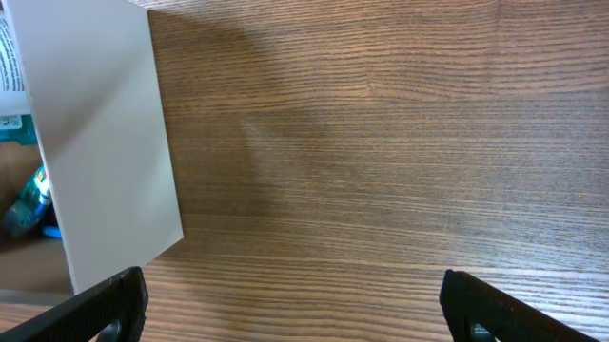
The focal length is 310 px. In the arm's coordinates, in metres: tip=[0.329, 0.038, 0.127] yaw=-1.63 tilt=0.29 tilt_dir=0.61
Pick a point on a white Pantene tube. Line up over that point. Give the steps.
White Pantene tube: at (20, 107)
Spot straight below the gripper: (337, 180)
Error right in the picture ≈ -0.162 m
Error up in the picture ≈ 0.052 m
Picture right, in the arm's axes = (cos(yaw), sin(yaw)) = (cos(-1.63), sin(-1.63)) = (-0.059, -0.998)
Picture up, in the arm's axes = (-sin(yaw), cos(yaw)) = (0.998, -0.059)
Move = error right × picture right + error up × picture up = -0.162 × (-0.059, -0.998) + 0.052 × (0.998, -0.059) = (0.061, 0.159) m
Target = tip + move = (0.329, 0.038) + (0.061, 0.159) = (0.390, 0.197) m
Distance to move = √(0.061² + 0.159²) = 0.170 m
Already lined up (within 0.02 m)? 0.170 ≥ 0.02, so no
